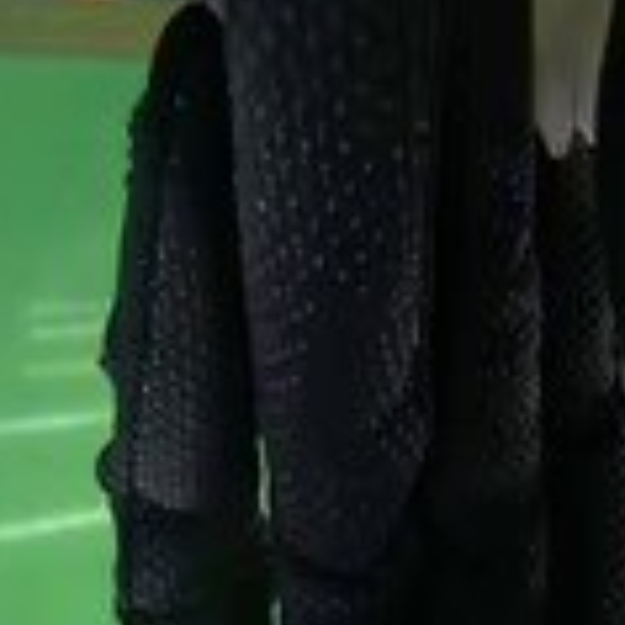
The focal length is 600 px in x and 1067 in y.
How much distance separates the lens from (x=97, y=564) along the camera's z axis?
48.09 inches

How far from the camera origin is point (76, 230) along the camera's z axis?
46.14 inches

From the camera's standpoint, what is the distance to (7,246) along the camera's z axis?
3.798 ft

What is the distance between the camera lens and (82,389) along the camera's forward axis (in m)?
1.19

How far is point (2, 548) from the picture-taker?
1.20 metres

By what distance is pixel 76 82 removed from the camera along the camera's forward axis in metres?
1.16
